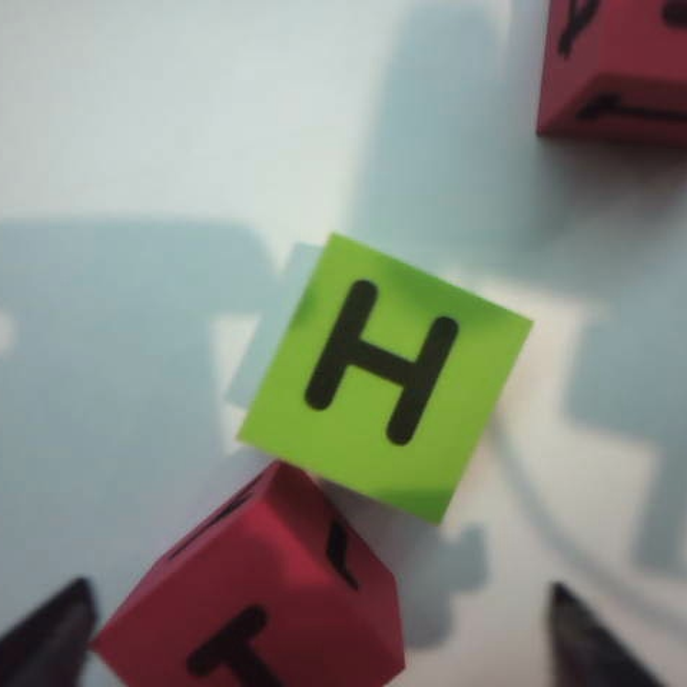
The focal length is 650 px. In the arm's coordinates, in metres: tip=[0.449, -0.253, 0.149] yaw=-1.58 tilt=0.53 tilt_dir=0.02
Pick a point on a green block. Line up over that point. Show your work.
Green block: at (392, 364)
Going straight down, the gripper lands at: (353, 478)
Error right in the image ≈ 0.011 m
Error up in the image ≈ 0.035 m
Image right, in the arm's axes = (cos(yaw), sin(yaw)) = (cos(-1.58), sin(-1.58)) = (-0.009, -1.000)
Image up, in the arm's axes = (-sin(yaw), cos(yaw)) = (1.000, -0.009)
Move = error right × image right + error up × image up = 0.011 × (-0.009, -1.000) + 0.035 × (1.000, -0.009) = (0.035, -0.011) m
New position = tip + move = (0.449, -0.253) + (0.035, -0.011) = (0.484, -0.264) m
Length of the move = √(0.035² + (-0.011)²) = 0.037 m
Lined up before the move (within 0.02 m)? 0.037 ≥ 0.02, so no
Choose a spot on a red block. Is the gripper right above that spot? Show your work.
Red block: at (272, 597)
Going straight down, the gripper lands at: (353, 478)
Error right in the image ≈ -0.015 m
Error up in the image ≈ -0.018 m
Image right, in the arm's axes = (cos(yaw), sin(yaw)) = (cos(-1.58), sin(-1.58)) = (-0.009, -1.000)
Image up, in the arm's axes = (-sin(yaw), cos(yaw)) = (1.000, -0.009)
Move = error right × image right + error up × image up = -0.015 × (-0.009, -1.000) + (-0.018) × (1.000, -0.009) = (-0.018, 0.015) m
New position = tip + move = (0.449, -0.253) + (-0.018, 0.015) = (0.431, -0.238) m
Length of the move = √((-0.018)² + 0.015²) = 0.023 m
Lined up (within 0.02 m)? 0.023 ≥ 0.02, so no
